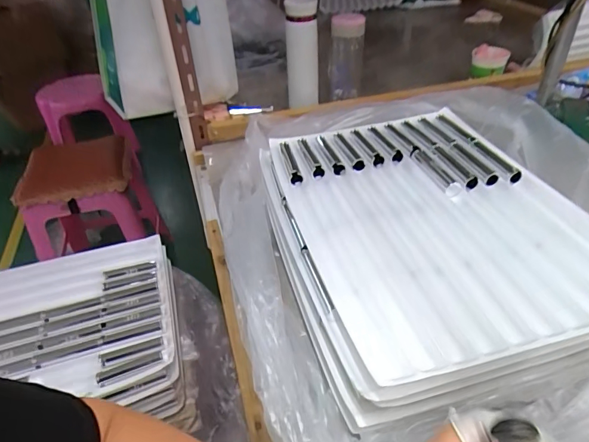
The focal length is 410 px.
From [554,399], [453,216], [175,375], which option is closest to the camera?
[554,399]

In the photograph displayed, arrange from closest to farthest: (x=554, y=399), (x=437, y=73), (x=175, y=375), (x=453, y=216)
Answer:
(x=554, y=399)
(x=453, y=216)
(x=175, y=375)
(x=437, y=73)

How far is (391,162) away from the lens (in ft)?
1.94

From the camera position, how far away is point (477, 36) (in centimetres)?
119.5

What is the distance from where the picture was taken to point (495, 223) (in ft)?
1.62

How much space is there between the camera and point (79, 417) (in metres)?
0.29

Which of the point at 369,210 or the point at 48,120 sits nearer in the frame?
the point at 369,210

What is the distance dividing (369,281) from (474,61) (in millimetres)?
775

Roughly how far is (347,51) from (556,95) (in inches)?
17.33

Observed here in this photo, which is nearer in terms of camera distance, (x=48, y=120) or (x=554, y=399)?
(x=554, y=399)

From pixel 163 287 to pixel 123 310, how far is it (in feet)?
0.26

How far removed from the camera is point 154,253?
2.591ft

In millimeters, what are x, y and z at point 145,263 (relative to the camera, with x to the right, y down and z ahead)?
(-271, 77, 754)

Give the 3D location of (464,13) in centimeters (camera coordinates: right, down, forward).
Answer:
(61.0, -74.3, 148.2)

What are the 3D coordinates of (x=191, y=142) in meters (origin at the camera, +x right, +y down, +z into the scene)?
(-0.212, -0.162, 0.856)

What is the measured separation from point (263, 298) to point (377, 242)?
0.14 meters

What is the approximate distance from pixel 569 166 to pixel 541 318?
0.800 ft

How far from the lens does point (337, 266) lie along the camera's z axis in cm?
45.7

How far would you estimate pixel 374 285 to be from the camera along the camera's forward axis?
0.43 m

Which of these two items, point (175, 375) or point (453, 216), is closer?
point (453, 216)

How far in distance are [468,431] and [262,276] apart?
0.979 ft

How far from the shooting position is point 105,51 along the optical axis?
0.69m

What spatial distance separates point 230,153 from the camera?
2.611 feet
